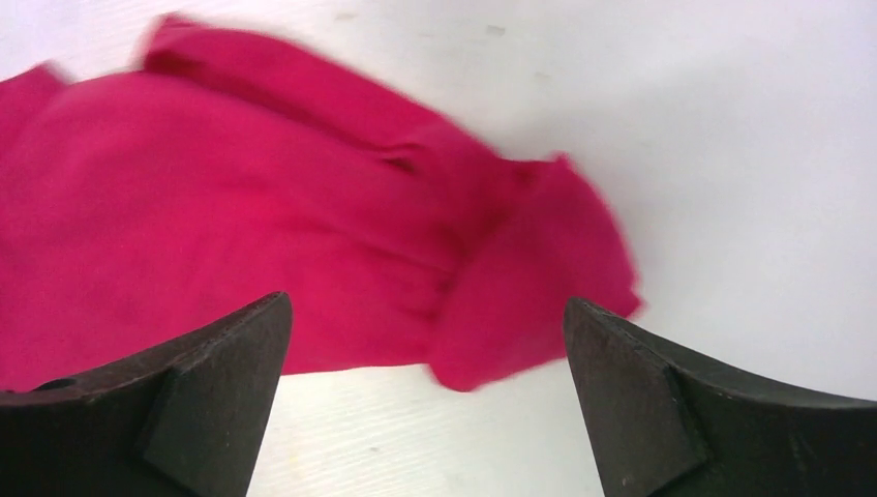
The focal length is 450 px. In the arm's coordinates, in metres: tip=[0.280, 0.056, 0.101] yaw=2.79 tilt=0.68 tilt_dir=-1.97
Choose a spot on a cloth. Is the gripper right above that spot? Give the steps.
Cloth: at (223, 176)
Where the gripper would land: (421, 245)
Offset right in the picture ≈ -0.106 m
Offset up in the picture ≈ 0.038 m
Picture right, in the arm's axes = (cos(yaw), sin(yaw)) = (cos(2.79), sin(2.79)) = (-0.939, 0.344)
Picture up, in the arm's axes = (-sin(yaw), cos(yaw)) = (-0.344, -0.939)
Move = offset right × picture right + offset up × picture up = -0.106 × (-0.939, 0.344) + 0.038 × (-0.344, -0.939) = (0.086, -0.072) m
New position = tip + move = (0.280, 0.056) + (0.086, -0.072) = (0.366, -0.016) m
Length of the move = √(0.086² + (-0.072)²) = 0.112 m
Lined up (within 0.02 m)? 0.112 ≥ 0.02, so no
